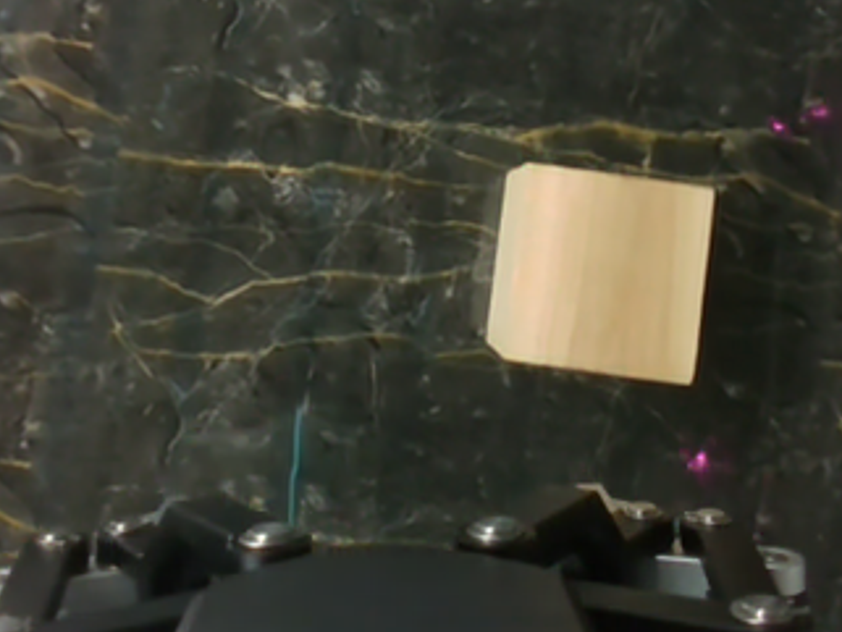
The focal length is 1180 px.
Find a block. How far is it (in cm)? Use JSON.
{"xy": [601, 271], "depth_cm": 36.4}
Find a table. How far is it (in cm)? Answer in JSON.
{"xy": [27, 163], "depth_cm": 41.7}
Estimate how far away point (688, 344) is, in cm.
36.2
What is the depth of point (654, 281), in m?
0.36
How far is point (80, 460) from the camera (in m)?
0.41
